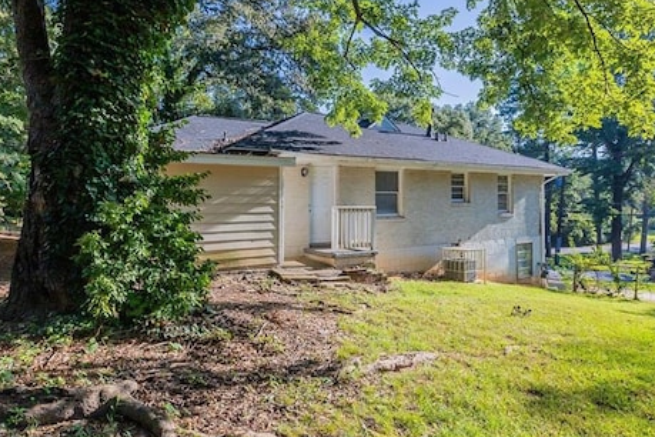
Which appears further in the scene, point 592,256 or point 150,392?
point 592,256

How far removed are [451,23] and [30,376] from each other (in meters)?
9.54

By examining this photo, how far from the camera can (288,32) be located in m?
17.7

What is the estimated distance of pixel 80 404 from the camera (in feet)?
9.87

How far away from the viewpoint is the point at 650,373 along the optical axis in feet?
16.3

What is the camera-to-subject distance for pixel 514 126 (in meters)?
8.11

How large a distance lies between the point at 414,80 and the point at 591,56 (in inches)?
162

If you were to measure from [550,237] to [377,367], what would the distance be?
36919mm

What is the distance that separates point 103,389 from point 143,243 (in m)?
1.71

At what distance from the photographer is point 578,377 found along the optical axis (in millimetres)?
4686

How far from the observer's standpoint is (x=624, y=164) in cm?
3324

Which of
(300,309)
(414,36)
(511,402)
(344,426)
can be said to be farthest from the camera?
(414,36)

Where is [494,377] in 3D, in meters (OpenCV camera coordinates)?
(1.72, 1.64, 4.48)

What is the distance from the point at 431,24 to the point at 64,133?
7.77m

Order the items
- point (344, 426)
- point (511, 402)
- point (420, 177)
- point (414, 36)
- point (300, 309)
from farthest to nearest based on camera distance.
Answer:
point (420, 177) > point (414, 36) > point (300, 309) > point (511, 402) > point (344, 426)

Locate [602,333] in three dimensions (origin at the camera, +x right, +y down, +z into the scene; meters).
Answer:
(4.18, 1.74, 6.61)

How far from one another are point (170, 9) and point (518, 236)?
46.4 feet

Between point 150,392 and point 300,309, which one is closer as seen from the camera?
point 150,392

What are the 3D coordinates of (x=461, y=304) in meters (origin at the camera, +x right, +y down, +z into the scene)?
(2.46, 1.58, 7.92)

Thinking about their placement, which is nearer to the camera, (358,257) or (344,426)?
(344,426)

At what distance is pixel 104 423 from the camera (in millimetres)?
2942

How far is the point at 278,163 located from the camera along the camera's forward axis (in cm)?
936

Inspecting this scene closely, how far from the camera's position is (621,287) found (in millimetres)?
12831
